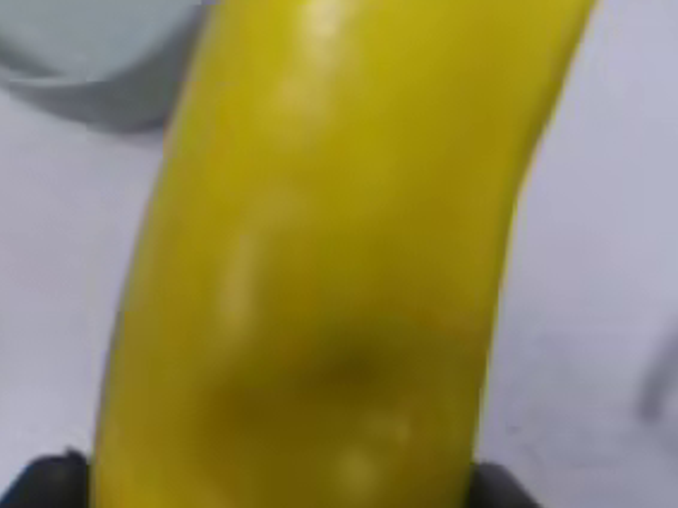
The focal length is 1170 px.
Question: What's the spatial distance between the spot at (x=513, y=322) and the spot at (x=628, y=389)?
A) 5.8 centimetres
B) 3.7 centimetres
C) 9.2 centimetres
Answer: B) 3.7 centimetres

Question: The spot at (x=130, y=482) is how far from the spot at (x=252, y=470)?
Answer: 1.1 centimetres

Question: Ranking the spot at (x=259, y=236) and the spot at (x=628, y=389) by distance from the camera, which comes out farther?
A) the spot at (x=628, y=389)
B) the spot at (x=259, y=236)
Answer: A) the spot at (x=628, y=389)

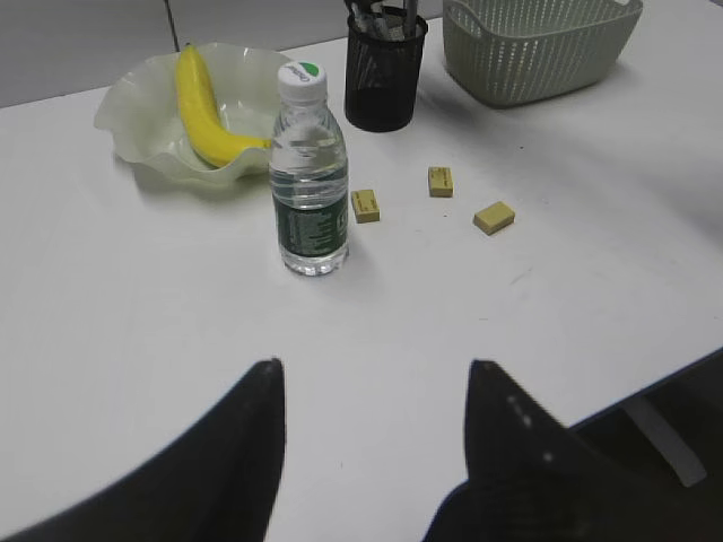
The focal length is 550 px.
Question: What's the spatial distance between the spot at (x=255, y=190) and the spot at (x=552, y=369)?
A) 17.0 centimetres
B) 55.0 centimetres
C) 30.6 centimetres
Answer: C) 30.6 centimetres

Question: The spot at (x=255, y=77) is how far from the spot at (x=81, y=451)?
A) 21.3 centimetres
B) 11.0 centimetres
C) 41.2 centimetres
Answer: C) 41.2 centimetres

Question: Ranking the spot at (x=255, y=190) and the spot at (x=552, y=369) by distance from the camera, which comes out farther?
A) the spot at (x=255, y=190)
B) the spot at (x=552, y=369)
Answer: A) the spot at (x=255, y=190)

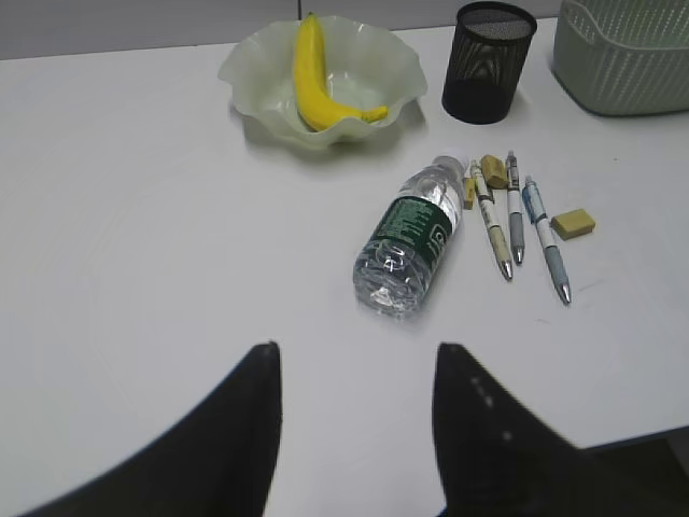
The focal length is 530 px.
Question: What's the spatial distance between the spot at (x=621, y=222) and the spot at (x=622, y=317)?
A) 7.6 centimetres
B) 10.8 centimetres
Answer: B) 10.8 centimetres

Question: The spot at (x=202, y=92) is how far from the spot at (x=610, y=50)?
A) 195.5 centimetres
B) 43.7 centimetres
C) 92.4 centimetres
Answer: B) 43.7 centimetres

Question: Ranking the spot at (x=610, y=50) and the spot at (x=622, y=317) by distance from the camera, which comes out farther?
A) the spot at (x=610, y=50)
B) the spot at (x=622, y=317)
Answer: A) the spot at (x=610, y=50)

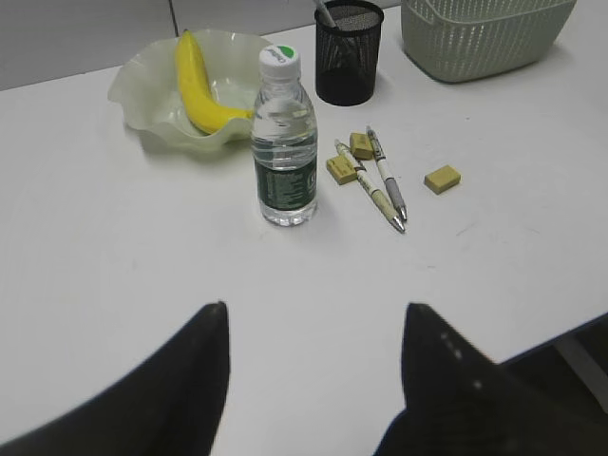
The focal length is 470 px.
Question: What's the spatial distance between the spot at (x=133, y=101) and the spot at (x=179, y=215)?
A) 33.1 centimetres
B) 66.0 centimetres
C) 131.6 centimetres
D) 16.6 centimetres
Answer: D) 16.6 centimetres

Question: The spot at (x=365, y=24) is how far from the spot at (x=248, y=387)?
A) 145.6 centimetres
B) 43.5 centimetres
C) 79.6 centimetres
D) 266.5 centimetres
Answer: B) 43.5 centimetres

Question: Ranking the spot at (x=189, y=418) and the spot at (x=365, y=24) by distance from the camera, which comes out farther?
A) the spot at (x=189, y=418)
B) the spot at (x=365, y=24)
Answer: B) the spot at (x=365, y=24)

